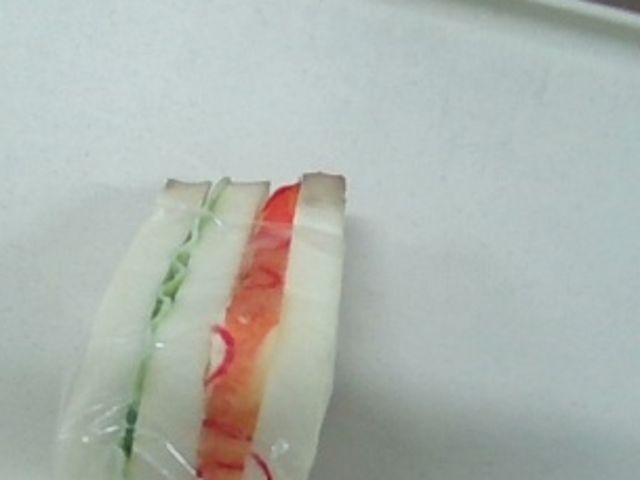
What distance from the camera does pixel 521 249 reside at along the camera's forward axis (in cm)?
24.6

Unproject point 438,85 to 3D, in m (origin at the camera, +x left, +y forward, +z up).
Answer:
(-0.033, 0.243, 0.043)

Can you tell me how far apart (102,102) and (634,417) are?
0.596ft

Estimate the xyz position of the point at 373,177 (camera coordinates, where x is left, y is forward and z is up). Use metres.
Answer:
(-0.015, 0.241, 0.017)

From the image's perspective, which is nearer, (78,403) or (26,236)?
(78,403)

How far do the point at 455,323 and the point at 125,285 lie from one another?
0.111 m

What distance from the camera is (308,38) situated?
9.41 inches

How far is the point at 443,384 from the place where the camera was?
9.55 inches

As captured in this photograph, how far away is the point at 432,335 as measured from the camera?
24.2 cm

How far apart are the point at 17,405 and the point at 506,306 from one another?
0.147m

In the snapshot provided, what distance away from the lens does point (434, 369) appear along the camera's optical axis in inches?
9.54

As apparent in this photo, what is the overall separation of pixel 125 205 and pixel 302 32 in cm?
6.9

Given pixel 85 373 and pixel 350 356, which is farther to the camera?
pixel 350 356

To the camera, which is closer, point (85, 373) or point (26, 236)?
point (85, 373)

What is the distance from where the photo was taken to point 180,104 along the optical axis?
235 mm

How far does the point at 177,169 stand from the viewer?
0.235 m

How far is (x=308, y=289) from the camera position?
16.7cm

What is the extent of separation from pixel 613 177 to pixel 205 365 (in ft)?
0.498

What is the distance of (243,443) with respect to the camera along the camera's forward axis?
13.6cm

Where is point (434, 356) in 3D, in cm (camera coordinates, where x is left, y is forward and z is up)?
(-3.3, 24.2, -3.5)

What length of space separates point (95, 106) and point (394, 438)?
0.129 metres
